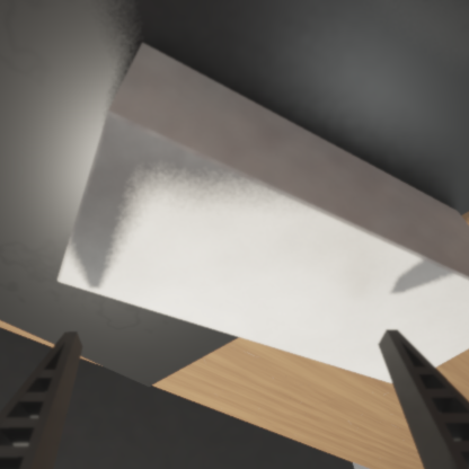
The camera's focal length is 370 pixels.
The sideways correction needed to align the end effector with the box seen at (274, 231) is 0.012 m right.
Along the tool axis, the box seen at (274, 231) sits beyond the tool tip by 0.016 m.
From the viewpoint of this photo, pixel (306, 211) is 0.106 m away.
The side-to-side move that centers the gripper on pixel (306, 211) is 0.020 m right.
